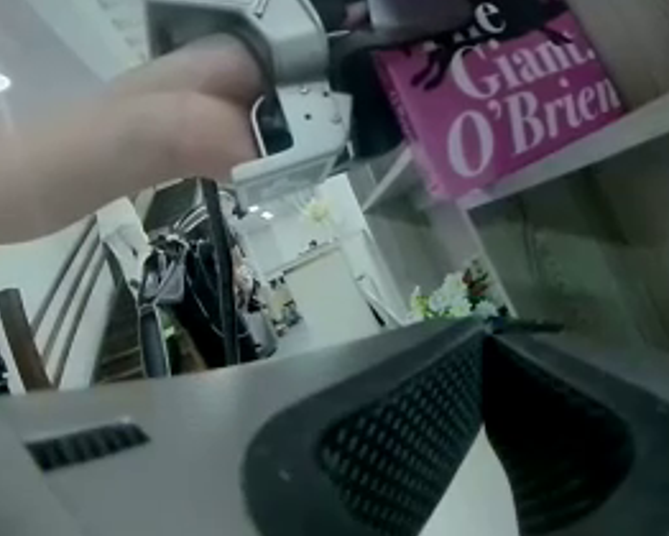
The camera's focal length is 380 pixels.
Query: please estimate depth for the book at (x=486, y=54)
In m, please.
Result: 0.213 m.
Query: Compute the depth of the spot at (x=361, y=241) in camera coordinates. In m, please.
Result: 2.626 m.
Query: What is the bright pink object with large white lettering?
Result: A book
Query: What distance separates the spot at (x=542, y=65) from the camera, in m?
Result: 0.212 m.
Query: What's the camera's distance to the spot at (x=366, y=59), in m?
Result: 0.219 m.
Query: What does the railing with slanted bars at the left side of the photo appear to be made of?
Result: The railing appears to be made of wood.
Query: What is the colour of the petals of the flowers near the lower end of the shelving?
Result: Mostly white
